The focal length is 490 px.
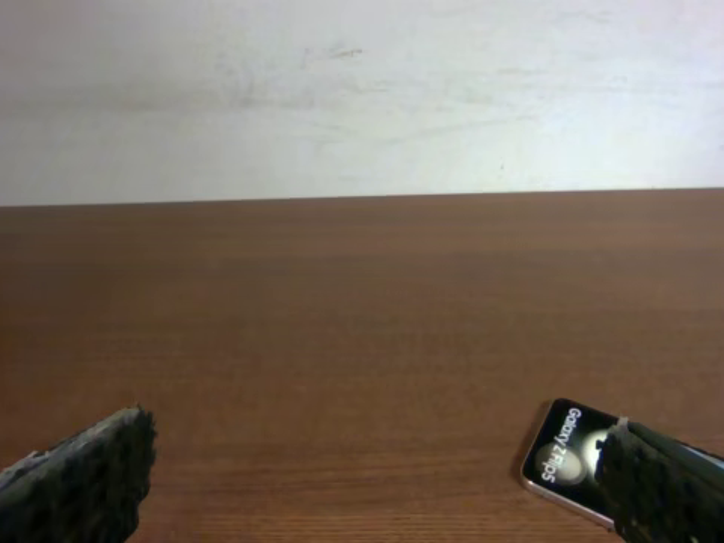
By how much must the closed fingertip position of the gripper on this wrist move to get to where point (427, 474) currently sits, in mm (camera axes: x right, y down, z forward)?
(33, 81, 180)

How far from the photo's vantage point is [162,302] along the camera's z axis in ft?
1.44

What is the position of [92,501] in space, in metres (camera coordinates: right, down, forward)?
(-0.043, 0.037, 0.080)

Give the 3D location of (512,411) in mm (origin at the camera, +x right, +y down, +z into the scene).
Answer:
(96, 89, 309)

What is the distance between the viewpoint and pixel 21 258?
1.717 feet

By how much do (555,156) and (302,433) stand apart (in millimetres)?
450

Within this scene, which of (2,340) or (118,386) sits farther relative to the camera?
(2,340)

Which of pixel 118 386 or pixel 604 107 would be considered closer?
pixel 118 386

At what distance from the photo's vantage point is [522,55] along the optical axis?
52.0 centimetres

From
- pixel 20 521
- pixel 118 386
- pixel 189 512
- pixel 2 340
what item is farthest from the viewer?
pixel 2 340

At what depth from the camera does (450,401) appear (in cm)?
31.9

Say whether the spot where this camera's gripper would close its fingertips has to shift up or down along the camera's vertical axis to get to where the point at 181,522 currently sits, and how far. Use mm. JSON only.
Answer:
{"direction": "down", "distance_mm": 98}

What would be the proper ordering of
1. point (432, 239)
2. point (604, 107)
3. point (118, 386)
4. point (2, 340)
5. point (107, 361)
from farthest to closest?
point (604, 107) > point (432, 239) > point (2, 340) > point (107, 361) > point (118, 386)

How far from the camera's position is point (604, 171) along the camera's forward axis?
58.1cm

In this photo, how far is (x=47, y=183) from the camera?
625mm

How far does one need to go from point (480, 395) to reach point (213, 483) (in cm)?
17.2

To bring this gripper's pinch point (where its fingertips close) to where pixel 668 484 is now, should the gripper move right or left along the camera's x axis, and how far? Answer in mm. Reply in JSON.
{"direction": "right", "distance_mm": 46}

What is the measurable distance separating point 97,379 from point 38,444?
57 mm

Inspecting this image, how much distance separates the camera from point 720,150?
561mm

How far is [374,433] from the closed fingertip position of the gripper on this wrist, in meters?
0.22

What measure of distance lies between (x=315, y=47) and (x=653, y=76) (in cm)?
37.4

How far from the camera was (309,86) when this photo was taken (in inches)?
21.56

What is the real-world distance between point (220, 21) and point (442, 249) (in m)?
0.33

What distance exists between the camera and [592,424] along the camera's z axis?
0.941 feet

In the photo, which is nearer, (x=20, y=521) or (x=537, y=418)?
(x=20, y=521)

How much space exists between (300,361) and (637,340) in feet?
0.83

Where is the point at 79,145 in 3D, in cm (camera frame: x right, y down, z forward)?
(-33.6, -15.0, 59.7)
